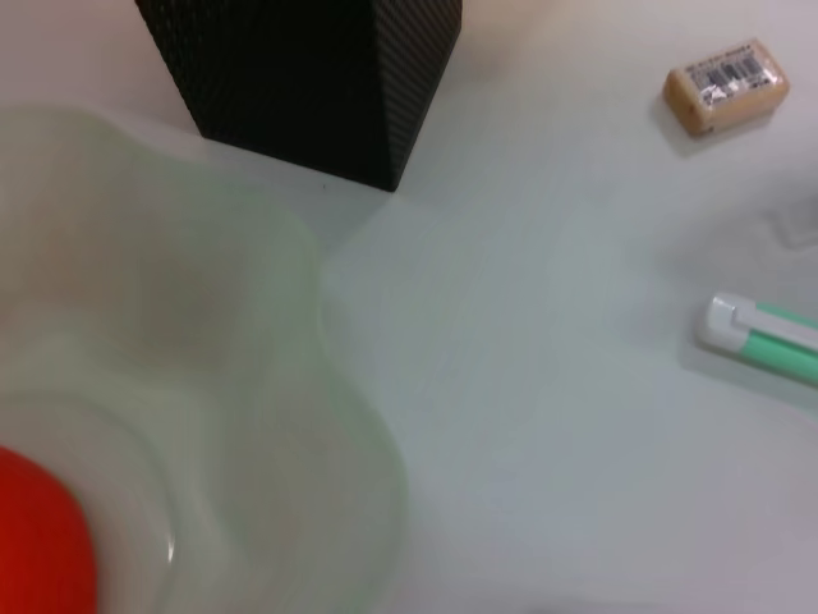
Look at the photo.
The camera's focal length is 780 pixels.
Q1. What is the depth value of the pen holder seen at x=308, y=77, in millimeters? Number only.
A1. 213

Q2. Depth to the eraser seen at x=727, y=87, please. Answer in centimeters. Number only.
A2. 25.4

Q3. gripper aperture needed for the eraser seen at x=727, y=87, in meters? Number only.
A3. 0.025

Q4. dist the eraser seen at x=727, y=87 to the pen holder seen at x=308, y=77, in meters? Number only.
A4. 0.137

